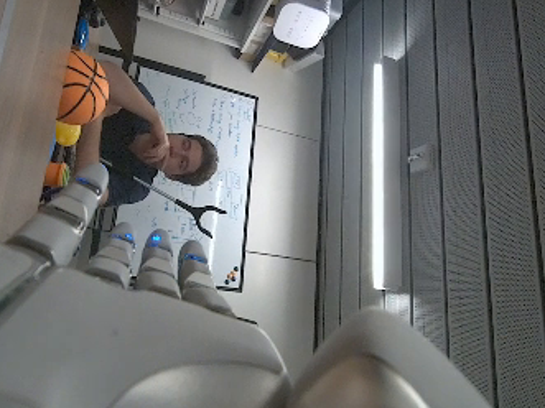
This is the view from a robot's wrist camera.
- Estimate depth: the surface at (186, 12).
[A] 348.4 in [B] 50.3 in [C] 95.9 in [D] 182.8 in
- [C]
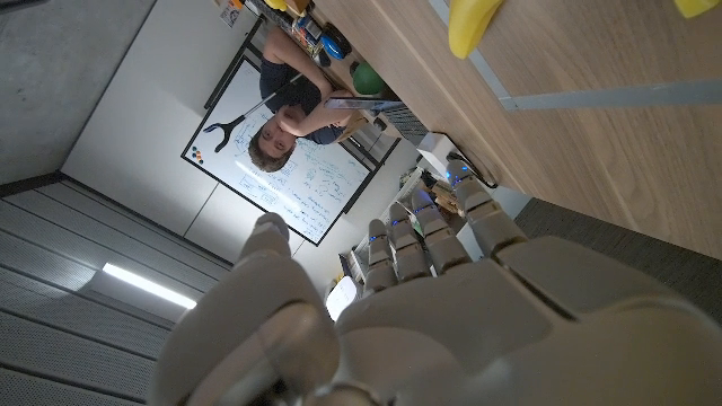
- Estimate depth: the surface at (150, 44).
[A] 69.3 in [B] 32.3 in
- [A]
